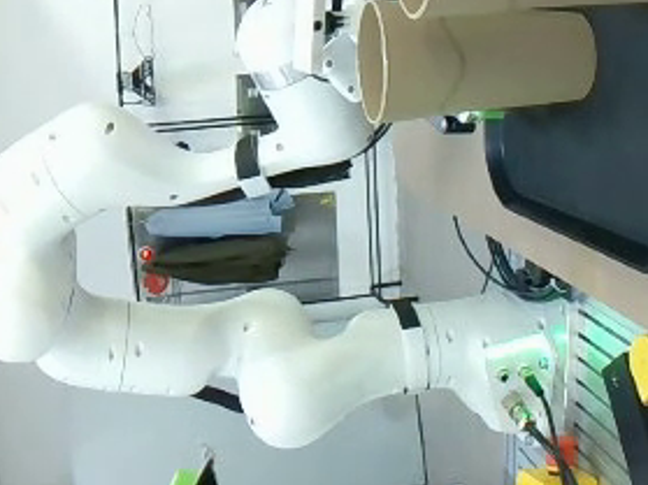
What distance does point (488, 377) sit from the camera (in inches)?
39.11

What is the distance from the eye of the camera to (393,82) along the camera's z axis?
52.3 centimetres

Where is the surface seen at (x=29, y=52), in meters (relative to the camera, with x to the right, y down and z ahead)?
(-1.570, -0.989, 4.204)

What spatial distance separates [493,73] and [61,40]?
4064 millimetres

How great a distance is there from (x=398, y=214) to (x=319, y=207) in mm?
422

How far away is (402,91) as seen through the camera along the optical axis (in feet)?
1.737

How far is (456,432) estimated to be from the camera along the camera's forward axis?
408.0 cm

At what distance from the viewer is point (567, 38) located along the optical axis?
0.551m

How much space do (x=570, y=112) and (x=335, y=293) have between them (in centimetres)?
391.7

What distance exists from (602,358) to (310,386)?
33.0 centimetres

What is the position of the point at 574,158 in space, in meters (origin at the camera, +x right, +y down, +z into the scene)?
(0.188, -0.064, 0.615)

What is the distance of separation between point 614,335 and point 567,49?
1.383ft

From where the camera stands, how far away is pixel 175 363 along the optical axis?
97.6 centimetres

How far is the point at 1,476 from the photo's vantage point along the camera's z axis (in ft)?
15.044

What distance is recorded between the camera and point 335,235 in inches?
175.35

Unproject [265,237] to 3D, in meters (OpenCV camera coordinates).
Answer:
(-0.296, -0.023, 4.265)

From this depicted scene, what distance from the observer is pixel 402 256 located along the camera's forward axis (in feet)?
14.772
